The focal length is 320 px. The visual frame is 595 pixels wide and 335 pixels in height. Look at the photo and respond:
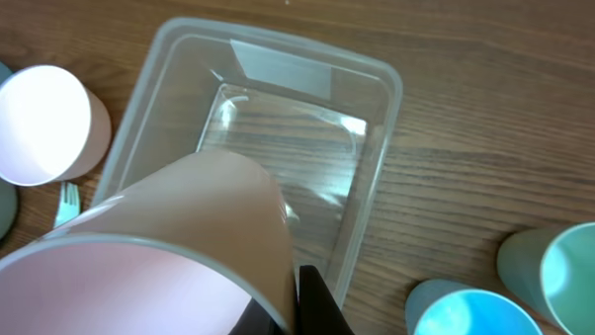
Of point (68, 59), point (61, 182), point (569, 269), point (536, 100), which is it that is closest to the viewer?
point (569, 269)

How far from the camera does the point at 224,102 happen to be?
32.8cm

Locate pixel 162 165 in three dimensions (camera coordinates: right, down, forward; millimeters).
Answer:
(-117, -2, 274)

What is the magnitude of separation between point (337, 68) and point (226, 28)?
0.280ft

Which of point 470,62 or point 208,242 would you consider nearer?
point 208,242

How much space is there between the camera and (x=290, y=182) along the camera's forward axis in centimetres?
30.8

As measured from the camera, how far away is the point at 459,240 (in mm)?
281

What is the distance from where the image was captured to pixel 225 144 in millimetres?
322

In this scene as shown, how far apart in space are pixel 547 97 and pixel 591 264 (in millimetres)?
141

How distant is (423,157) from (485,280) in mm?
116

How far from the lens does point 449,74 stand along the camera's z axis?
0.987 ft

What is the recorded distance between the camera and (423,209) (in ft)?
0.95

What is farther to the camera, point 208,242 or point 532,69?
point 532,69

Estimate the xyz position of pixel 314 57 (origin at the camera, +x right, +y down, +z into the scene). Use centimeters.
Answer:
(1.2, -7.8, 22.7)

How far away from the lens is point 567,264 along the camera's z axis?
0.863 ft

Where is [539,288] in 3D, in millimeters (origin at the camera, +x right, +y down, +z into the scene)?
(148, 74, 199)

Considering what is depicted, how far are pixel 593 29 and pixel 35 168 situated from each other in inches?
21.37

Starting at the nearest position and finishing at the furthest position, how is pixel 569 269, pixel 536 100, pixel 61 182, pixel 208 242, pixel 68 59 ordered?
pixel 208 242, pixel 569 269, pixel 536 100, pixel 61 182, pixel 68 59

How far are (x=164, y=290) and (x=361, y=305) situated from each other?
0.682 ft

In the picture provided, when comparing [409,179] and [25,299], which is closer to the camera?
[25,299]

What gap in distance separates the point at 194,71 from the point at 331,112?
0.13 metres

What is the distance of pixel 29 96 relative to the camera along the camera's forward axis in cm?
32.5

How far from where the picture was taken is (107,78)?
0.35m
